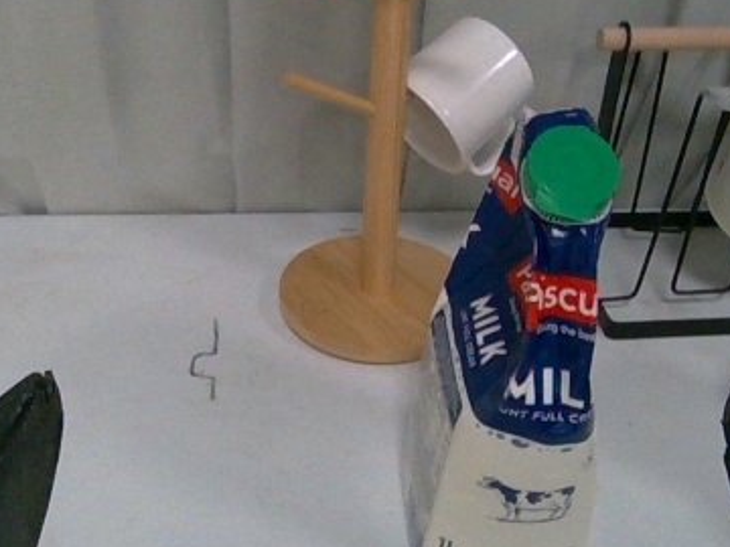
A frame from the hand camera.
**Question:** gripper to the milk at (x=520, y=363): go left or go right?
A. right
B. left
**Answer:** A.

**Question:** Camera distance of the milk at (x=520, y=363)?
A. 27.1 centimetres
B. 51.7 centimetres
C. 98.4 centimetres
**Answer:** A.

